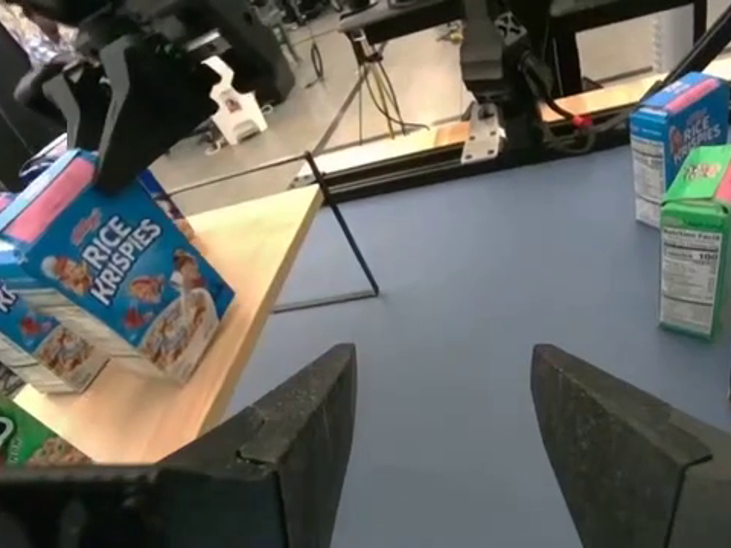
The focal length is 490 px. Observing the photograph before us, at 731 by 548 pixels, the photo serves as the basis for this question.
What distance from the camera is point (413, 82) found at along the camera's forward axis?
3.384 meters

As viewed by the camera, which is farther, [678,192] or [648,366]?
[648,366]

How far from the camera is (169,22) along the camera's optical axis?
0.280 meters

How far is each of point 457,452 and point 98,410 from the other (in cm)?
25.0

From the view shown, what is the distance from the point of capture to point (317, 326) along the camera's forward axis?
0.549 metres

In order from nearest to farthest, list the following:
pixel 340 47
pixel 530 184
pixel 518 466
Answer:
pixel 518 466 → pixel 530 184 → pixel 340 47

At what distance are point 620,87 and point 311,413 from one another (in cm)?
76.3

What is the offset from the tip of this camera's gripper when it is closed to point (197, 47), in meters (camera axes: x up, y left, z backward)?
(0.142, 0.108, -0.165)

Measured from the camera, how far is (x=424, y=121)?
286.4 centimetres

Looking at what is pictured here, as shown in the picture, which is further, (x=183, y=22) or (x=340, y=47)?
(x=340, y=47)

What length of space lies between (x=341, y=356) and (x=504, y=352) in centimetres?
34.9

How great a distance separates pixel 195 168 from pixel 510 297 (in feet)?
12.263

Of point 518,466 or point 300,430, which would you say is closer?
point 300,430

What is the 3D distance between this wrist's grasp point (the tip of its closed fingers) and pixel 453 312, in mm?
378

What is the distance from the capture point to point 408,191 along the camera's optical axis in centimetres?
69.6

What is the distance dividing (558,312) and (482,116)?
40.3 centimetres

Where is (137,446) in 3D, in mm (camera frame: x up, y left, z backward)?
(-99, 130, -289)

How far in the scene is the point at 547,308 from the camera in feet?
1.433

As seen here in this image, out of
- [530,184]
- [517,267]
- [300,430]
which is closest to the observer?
[300,430]

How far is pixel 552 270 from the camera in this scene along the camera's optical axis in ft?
1.542

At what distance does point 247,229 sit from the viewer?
1.485ft

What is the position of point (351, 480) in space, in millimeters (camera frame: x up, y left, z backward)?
(-161, 11, -385)

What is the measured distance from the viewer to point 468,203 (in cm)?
61.5

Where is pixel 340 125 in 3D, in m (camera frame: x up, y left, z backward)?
(1.036, 0.169, -3.470)

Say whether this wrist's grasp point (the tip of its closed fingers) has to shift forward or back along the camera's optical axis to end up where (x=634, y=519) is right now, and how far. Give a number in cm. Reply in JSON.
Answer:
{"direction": "back", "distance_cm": 4.3}

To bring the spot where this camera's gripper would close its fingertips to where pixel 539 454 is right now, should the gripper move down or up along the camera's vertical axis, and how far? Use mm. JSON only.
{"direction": "down", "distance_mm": 108}

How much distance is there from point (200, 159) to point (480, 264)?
3822mm
